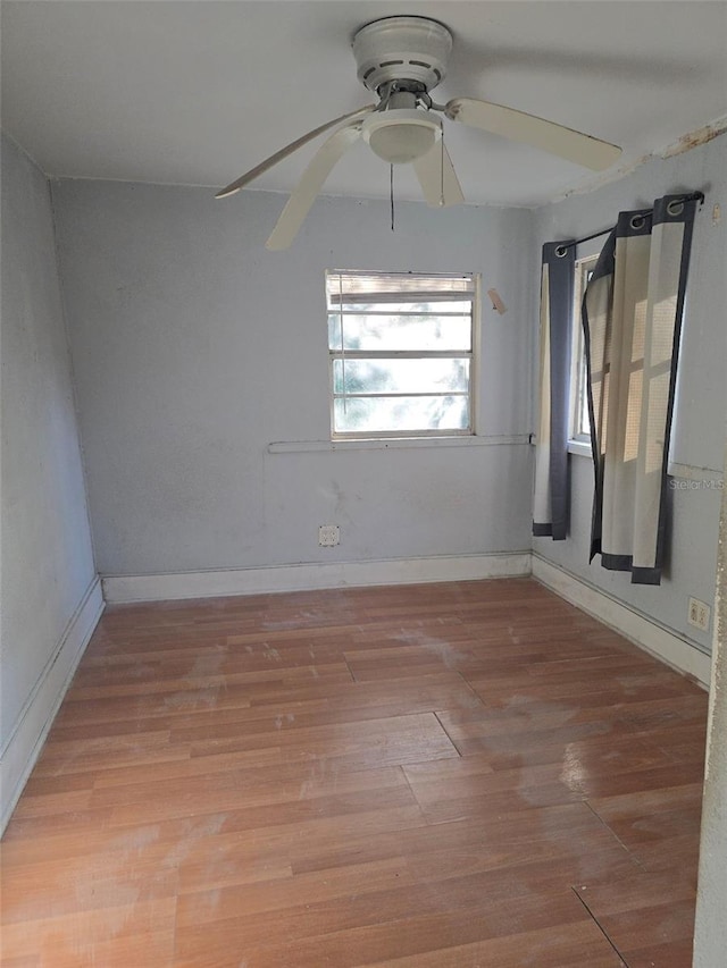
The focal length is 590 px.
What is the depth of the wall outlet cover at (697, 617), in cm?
252.3
